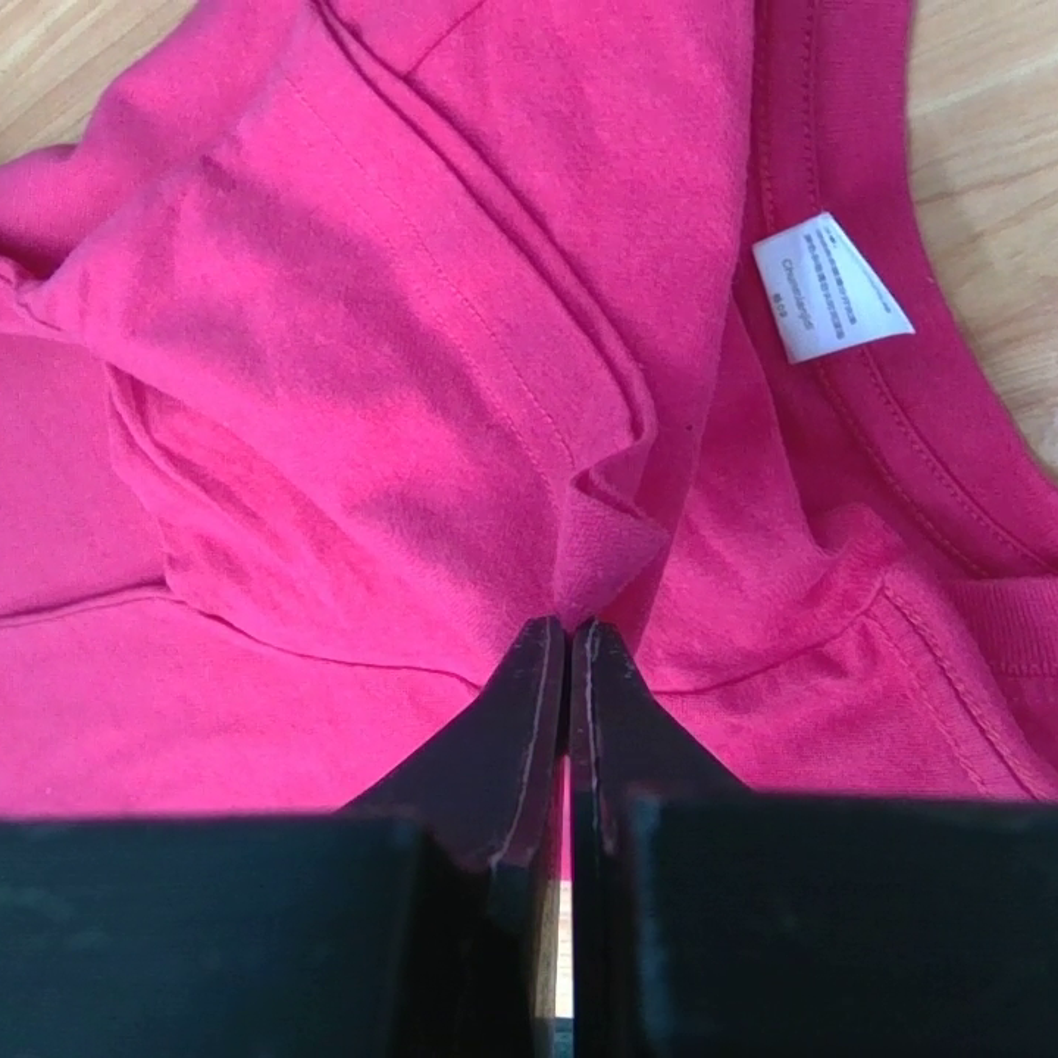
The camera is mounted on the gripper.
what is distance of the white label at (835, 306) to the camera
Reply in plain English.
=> Along the camera's viewing axis, the white label at (835, 306) is 18.3 centimetres out.
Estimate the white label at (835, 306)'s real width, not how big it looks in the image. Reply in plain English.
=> For the white label at (835, 306), the width is 2.0 centimetres.
